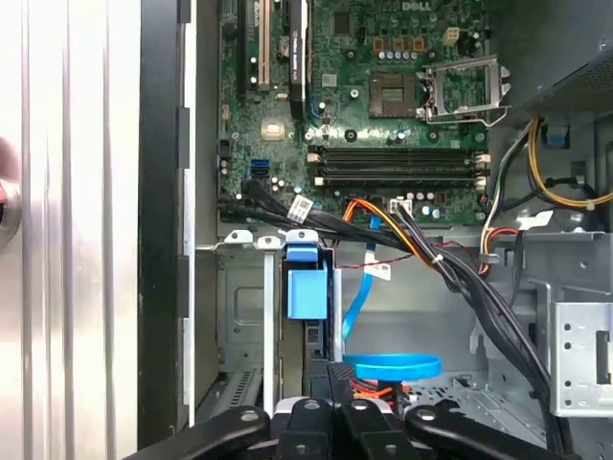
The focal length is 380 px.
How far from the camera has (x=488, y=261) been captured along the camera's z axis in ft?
1.034

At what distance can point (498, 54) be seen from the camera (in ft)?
1.098

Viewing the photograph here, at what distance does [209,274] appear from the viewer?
1.061ft

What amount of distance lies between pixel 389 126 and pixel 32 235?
1.172ft

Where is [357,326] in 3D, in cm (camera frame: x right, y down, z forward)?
(5.1, 8.7, 36.0)

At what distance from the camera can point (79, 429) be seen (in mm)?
364

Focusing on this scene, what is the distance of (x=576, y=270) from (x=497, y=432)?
0.584ft

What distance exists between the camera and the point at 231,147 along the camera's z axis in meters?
0.338

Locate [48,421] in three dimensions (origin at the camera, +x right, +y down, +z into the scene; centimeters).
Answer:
(-24.7, 18.1, 36.4)

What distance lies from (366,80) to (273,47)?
90 millimetres

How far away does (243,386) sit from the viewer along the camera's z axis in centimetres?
30.3

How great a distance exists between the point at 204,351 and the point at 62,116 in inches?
10.57

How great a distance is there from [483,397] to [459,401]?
0.026m

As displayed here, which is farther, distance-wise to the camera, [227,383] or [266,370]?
[227,383]

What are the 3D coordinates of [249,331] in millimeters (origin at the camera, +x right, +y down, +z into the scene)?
(-51, 91, 357)

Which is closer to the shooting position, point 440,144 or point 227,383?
point 227,383

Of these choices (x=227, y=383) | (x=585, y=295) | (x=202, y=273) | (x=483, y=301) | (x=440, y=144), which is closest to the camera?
(x=585, y=295)

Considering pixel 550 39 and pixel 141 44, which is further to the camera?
pixel 550 39

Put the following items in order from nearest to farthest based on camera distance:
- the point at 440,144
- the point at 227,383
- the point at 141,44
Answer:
the point at 141,44 < the point at 227,383 < the point at 440,144

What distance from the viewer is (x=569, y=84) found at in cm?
26.3

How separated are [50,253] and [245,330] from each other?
205 millimetres

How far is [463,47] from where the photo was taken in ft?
1.132

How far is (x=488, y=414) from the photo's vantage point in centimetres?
28.3
